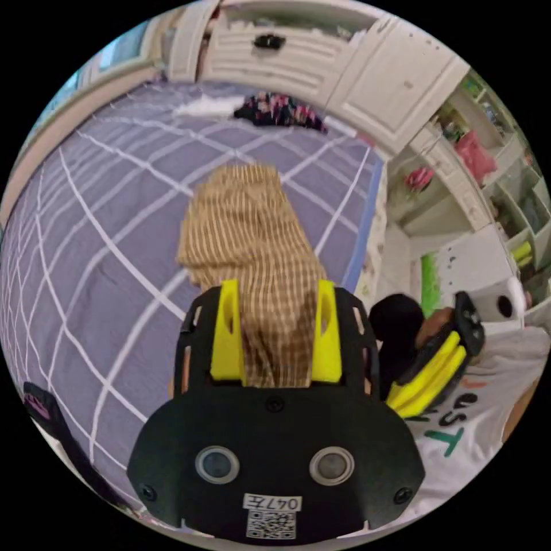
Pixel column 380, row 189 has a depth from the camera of 46 centimetres.
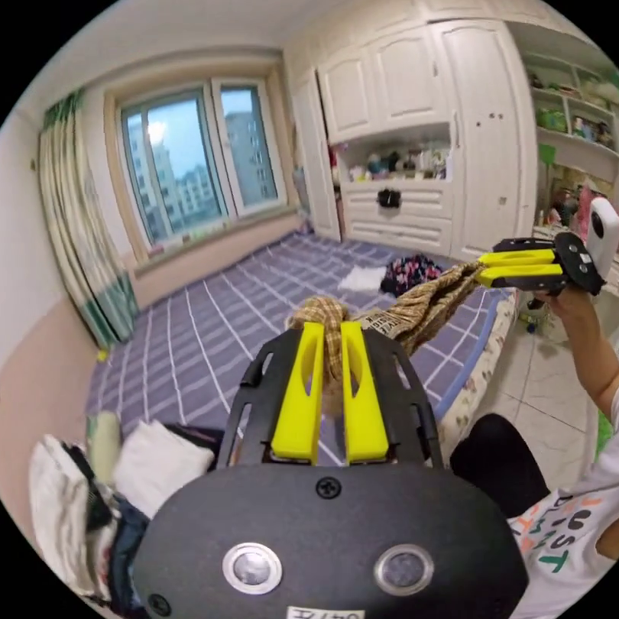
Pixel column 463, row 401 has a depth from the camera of 52 centimetres.
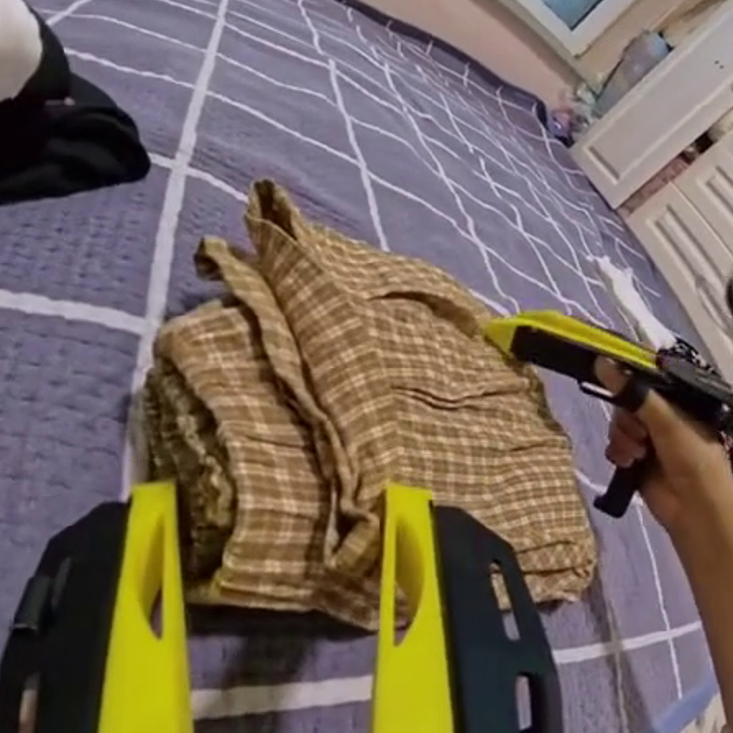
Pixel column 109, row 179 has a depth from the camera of 23 centimetres.
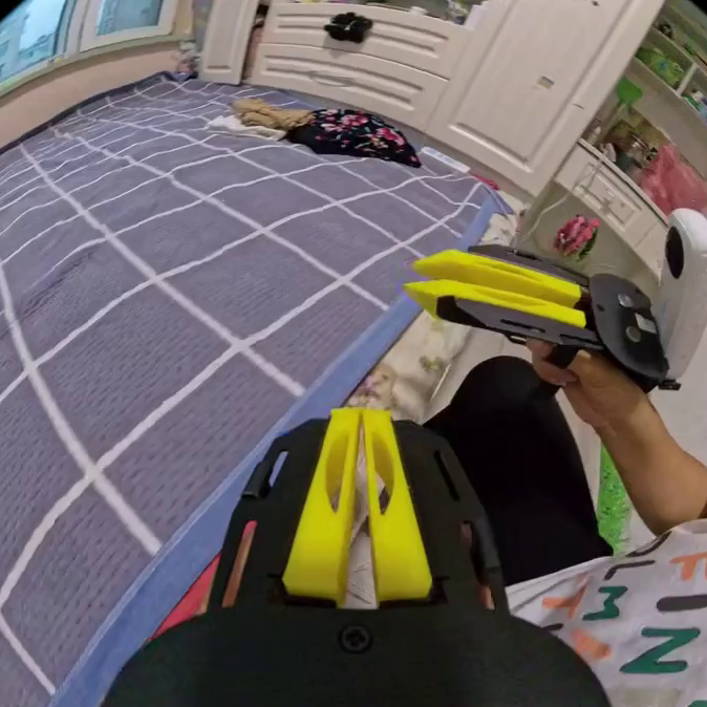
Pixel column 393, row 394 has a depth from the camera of 31 centimetres.
